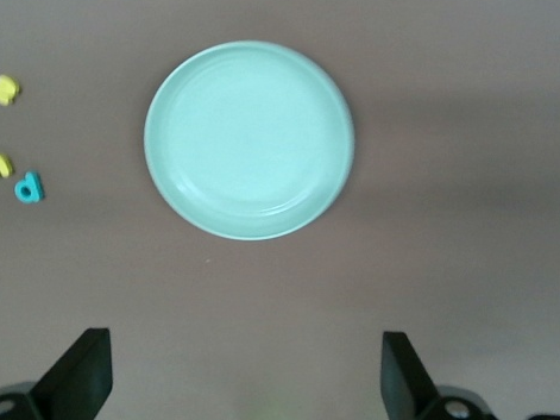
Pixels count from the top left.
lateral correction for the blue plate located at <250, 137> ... 17 millimeters to the left
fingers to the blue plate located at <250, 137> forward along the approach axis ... 306 millimeters
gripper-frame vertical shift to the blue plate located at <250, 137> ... 62 millimeters up
